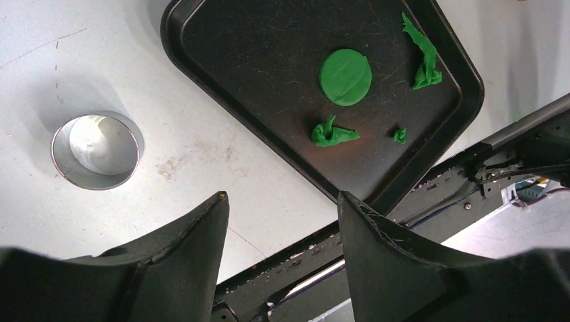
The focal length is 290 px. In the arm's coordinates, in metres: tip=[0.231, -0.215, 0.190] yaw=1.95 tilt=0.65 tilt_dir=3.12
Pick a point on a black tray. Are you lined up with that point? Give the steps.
Black tray: pixel (250, 46)
Spot straight below the gripper: (236, 132)
Error right in the image ≈ 0.018 m
Error up in the image ≈ 0.089 m
Image right, in the arm's axes = (cos(yaw), sin(yaw)) = (cos(1.95), sin(1.95)) = (-0.370, 0.929)
Image up, in the arm's axes = (-sin(yaw), cos(yaw)) = (-0.929, -0.370)
Move = error right × image right + error up × image up = 0.018 × (-0.370, 0.929) + 0.089 × (-0.929, -0.370) = (-0.089, -0.016) m
Target = tip + move = (0.231, -0.215) + (-0.089, -0.016) = (0.142, -0.231) m
Distance to move = √((-0.089)² + (-0.016)²) = 0.090 m
Lined up (within 0.02 m)? 0.090 ≥ 0.02, so no
